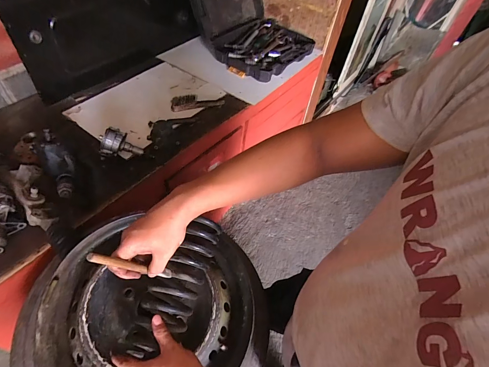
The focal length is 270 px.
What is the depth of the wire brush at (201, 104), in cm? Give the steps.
Edge pixels: (170, 104), (225, 98)
Actual size parallel to the image plane ≈ 21.4 cm
Apparent size = √((225 - 170)² + (104 - 98)²) = 55 px
Depth = focal length × actual size / apparent size = 270 × 21.4 / 55 = 105.1 cm
